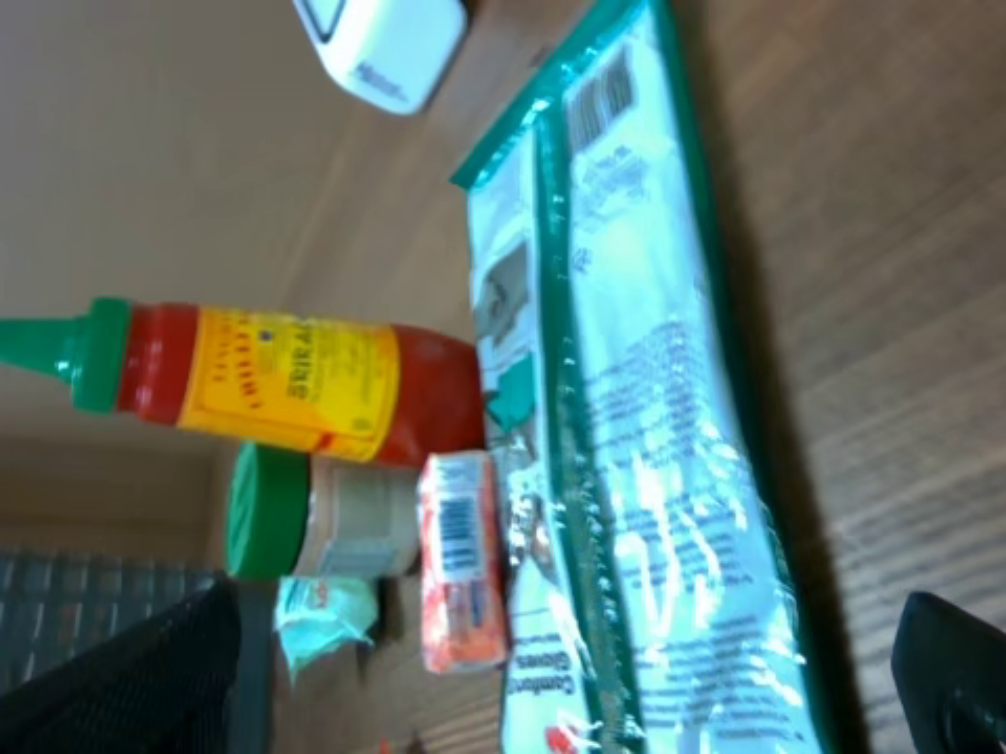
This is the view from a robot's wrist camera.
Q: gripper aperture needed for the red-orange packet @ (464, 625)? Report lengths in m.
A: 0.03 m
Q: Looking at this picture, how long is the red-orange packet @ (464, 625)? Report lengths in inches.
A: 3 in
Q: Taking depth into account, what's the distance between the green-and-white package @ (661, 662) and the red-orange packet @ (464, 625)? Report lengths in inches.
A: 3 in
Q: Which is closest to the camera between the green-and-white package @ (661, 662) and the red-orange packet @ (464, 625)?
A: the green-and-white package
